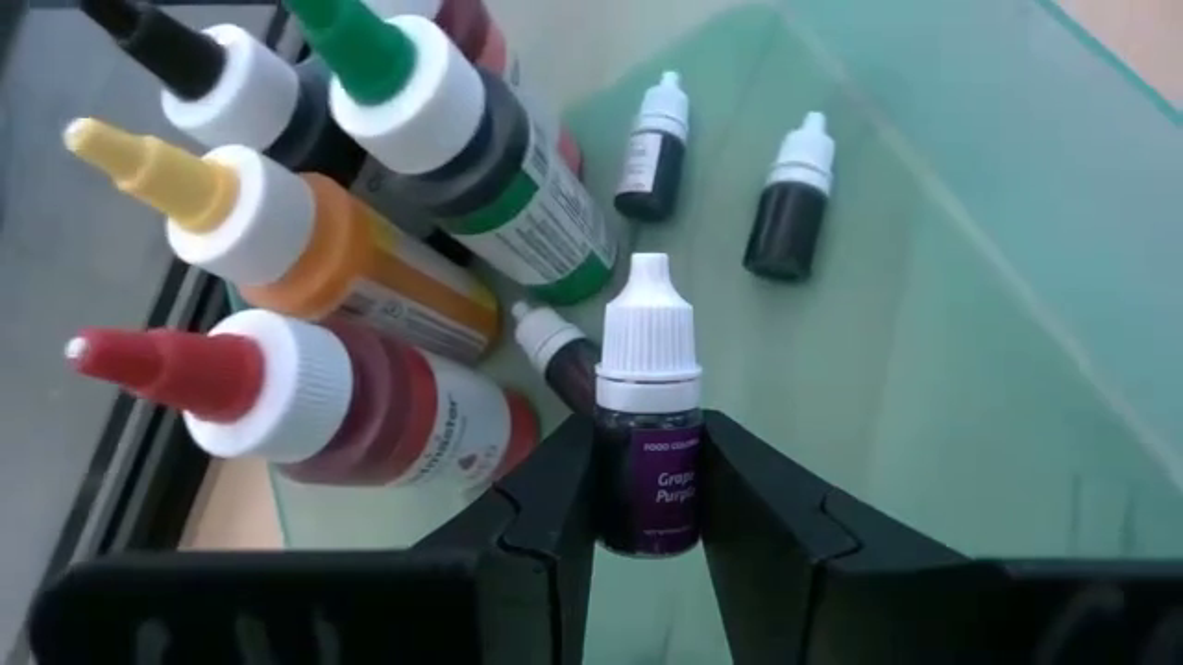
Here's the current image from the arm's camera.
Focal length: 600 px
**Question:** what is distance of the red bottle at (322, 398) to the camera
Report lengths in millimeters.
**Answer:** 108

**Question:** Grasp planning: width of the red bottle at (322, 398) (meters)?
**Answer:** 0.031

